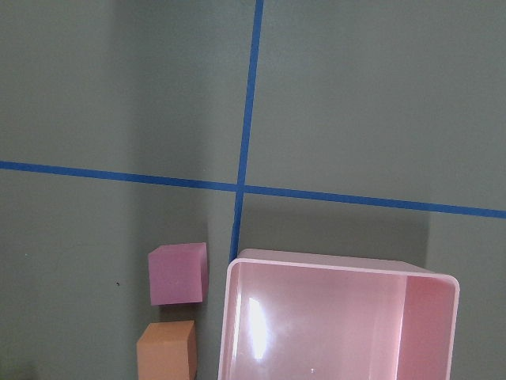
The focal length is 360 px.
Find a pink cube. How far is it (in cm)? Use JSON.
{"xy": [178, 265], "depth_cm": 42.2}
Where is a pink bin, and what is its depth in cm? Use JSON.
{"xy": [308, 317], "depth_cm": 48.7}
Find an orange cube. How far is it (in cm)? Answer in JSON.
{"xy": [168, 343], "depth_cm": 42.2}
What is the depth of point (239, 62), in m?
0.475
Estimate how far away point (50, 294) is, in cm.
48.3
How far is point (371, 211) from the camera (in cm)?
48.5
